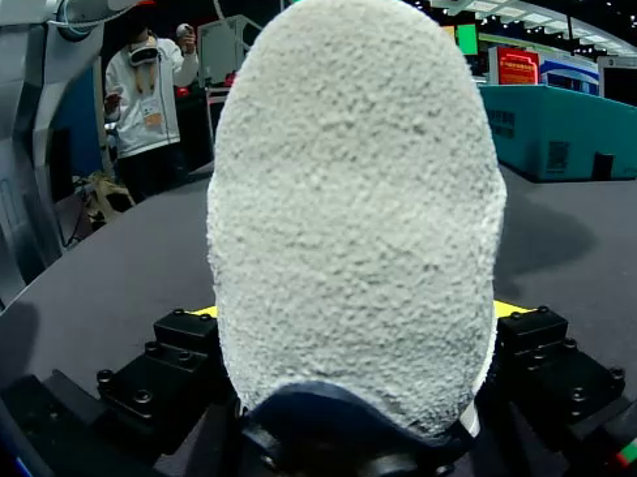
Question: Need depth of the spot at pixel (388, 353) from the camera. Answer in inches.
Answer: That's 2.0 in.

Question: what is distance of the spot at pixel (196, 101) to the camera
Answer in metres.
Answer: 1.796 m or so.

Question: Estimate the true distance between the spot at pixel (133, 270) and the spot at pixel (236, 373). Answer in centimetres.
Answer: 20.9 cm

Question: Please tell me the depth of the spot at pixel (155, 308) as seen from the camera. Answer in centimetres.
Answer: Roughly 16.5 cm from the viewpoint.

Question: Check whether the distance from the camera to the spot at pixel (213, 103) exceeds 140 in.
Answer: Nope

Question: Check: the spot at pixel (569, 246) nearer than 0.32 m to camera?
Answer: Yep

